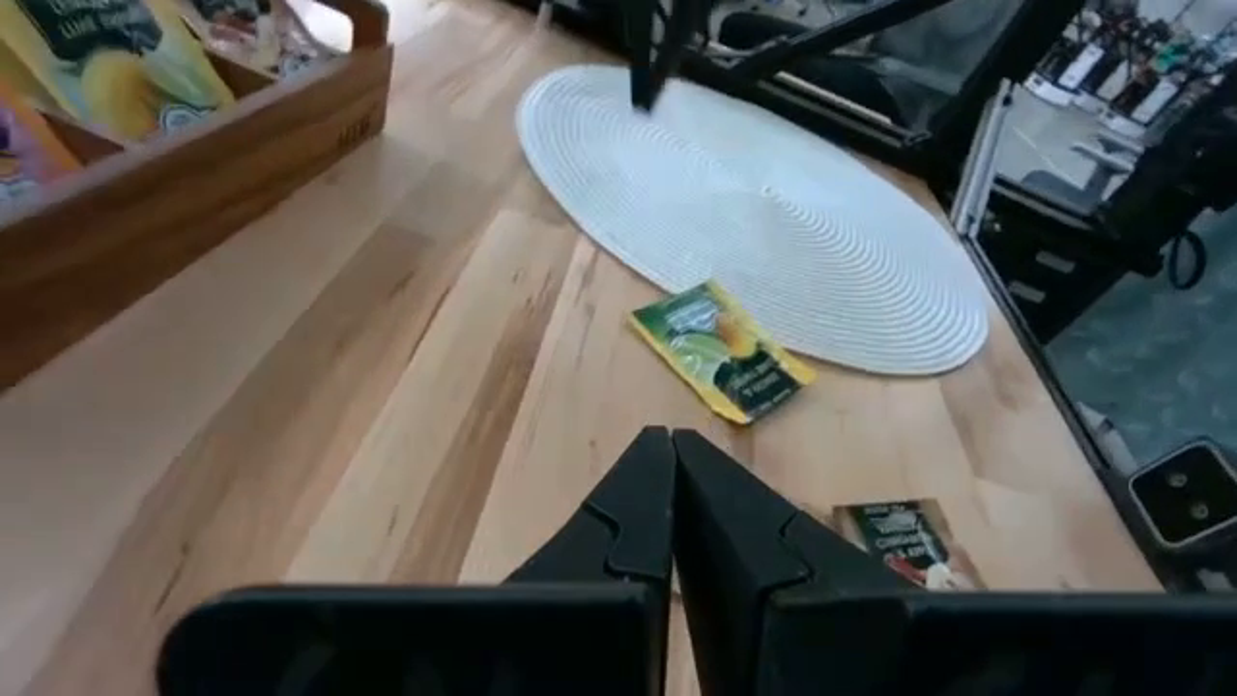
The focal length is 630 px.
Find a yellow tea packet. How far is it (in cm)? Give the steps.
Position in the image: (741, 370)
Edge pixels: (670, 298), (777, 405)
Apparent span = sqrt((777 - 670)^2 + (405 - 298)^2) = 151 px
True span ≈ 7.4 cm
Distance = focal length * true span / apparent span = 630 * 7.4 / 151 = 30.9 cm
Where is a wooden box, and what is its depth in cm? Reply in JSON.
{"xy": [105, 234], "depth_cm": 18.9}
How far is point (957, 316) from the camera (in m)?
0.424
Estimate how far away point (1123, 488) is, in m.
0.329
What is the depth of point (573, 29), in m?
0.590
